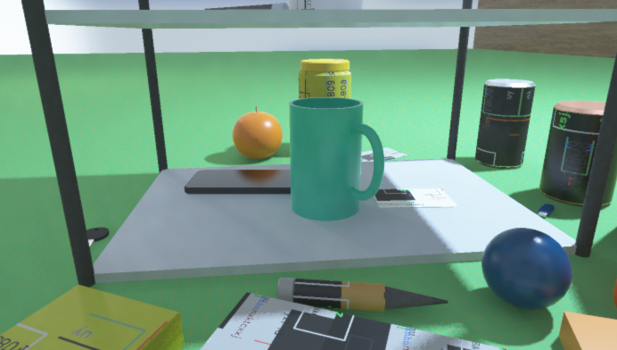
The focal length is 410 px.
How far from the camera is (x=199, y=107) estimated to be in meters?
1.101

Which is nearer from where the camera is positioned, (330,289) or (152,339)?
(152,339)

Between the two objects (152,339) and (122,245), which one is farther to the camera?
(122,245)

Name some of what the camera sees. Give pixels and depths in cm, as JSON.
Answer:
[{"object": "can", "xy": [578, 151], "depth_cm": 44.9}, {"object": "card", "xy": [413, 198], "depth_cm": 46.7}, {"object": "phone", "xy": [240, 182], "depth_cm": 49.7}]

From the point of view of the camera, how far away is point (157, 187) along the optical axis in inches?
19.84

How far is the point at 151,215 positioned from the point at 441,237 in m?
0.292

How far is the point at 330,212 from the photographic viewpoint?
1.350 feet

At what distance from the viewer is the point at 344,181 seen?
40.5cm

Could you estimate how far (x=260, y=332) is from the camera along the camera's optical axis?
0.252 metres

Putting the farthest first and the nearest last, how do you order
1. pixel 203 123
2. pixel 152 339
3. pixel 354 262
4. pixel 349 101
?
pixel 203 123 > pixel 349 101 > pixel 354 262 > pixel 152 339

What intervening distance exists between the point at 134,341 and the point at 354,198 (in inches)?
9.53

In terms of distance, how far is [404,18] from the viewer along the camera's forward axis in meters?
0.286

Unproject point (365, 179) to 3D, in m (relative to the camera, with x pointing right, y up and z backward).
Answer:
(0.074, -0.005, -0.532)

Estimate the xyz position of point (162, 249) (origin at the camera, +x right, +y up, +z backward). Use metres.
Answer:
(-0.128, -0.066, -0.361)

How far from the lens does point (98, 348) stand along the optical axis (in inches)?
8.81

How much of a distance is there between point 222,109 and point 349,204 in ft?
2.417

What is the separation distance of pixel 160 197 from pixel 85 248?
0.164 m

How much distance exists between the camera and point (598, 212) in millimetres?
350
